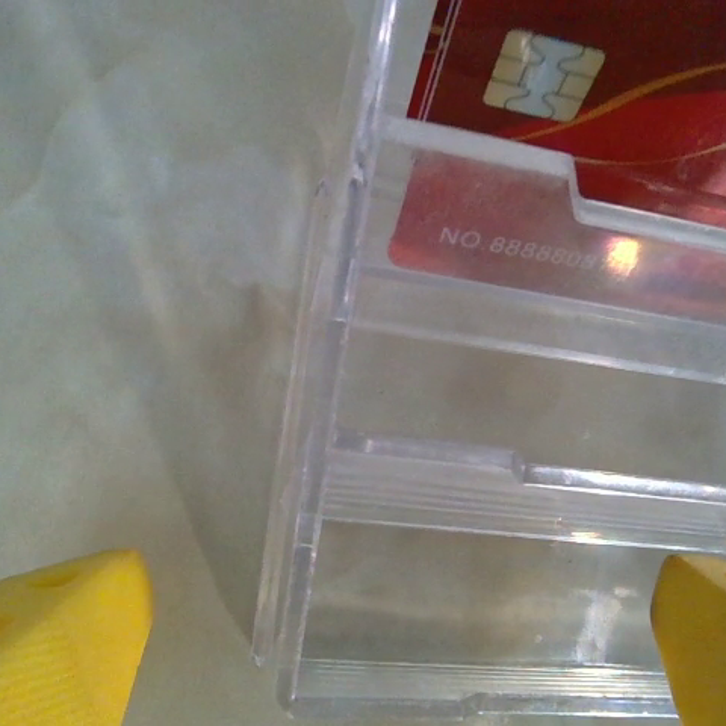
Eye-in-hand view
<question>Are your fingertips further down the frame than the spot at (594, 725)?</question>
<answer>no</answer>
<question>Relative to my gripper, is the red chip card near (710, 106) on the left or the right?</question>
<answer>right</answer>
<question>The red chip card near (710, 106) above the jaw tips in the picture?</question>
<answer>yes</answer>
